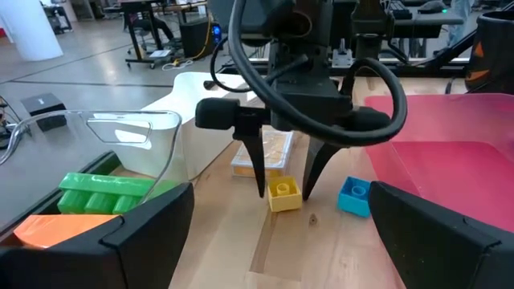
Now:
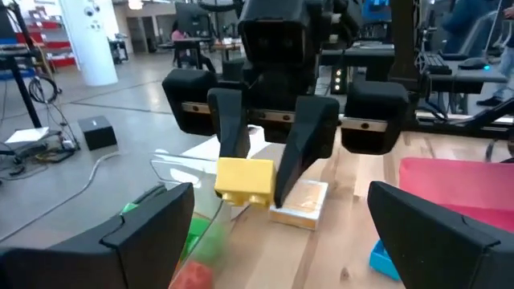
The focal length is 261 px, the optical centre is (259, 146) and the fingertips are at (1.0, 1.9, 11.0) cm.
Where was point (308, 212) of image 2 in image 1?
[273, 162]
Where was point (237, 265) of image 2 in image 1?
[201, 224]
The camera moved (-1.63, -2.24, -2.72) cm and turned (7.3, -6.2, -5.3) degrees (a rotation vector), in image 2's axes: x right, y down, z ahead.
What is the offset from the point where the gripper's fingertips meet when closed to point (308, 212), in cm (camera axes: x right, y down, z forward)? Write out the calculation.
In image 1: (273, 162)
Lens distortion: small
Corrected for the turn = (273, 162) rotated by (-7.3, 6.2, 5.3) degrees = (299, 199)
Parallax in y = 199 − 212 = -13 px
Pixels from centre = 199 − 146 = 53 px
Depth = (focal length × move down − pixels from centre × move ahead) ÷ parallax = (261 × (-2.24) − 53 × (-2.72)) ÷ (-13) = (-584.64 − (-144.16)) ÷ (-13) = -440.48 ÷ (-13) = 33.9 cm
Right of the camera = (x − centre x) × depth ÷ focal length = (308 − 259) × 33.9 ÷ 261 = 6.4 cm
Down from the camera = (y − centre y) × depth ÷ focal length = (212 − 146) × 33.9 ÷ 261 = 8.6 cm
From the fingertips = (right, down, depth) − fingertips = (6.4, 8.6, 33.9) − (1.0, 1.9, 11.0) = (5.4, 6.7, 22.9) cm
If I closed now, would that point be between the fingertips? no
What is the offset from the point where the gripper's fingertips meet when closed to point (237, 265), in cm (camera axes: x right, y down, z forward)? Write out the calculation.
In image 1: (201, 224)
Lens distortion: small
Corrected for the turn = (201, 224) rotated by (-7.3, 6.2, 5.3) degrees = (219, 255)
Parallax in x = 219 − 237 = -18 px
Pixels from centre = 219 − 259 = -40 px
Depth = (focal length × move right − pixels from centre × move ahead) ÷ parallax = (261 × (-1.63) − (-40) × (-2.72)) ÷ (-18) = (-425.43 − 108.8) ÷ (-18) = -534.23 ÷ (-18) = 29.7 cm
Right of the camera = (x − centre x) × depth ÷ focal length = (237 − 259) × 29.7 ÷ 261 = -2.5 cm
Down from the camera = (y − centre y) × depth ÷ focal length = (265 − 146) × 29.7 ÷ 261 = 13.5 cm
From the fingertips = (right, down, depth) − fingertips = (-2.5, 13.5, 29.7) − (1.0, 1.9, 11.0) = (-3.5, 11.6, 18.7) cm
If I closed now, would that point be between the fingertips? no
